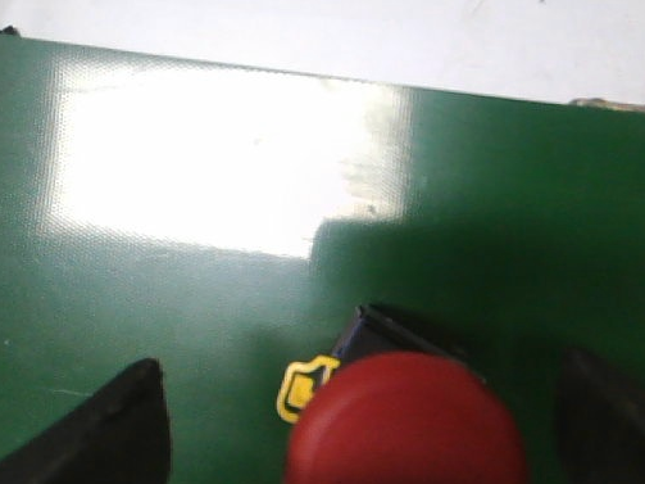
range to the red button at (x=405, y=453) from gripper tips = 2cm
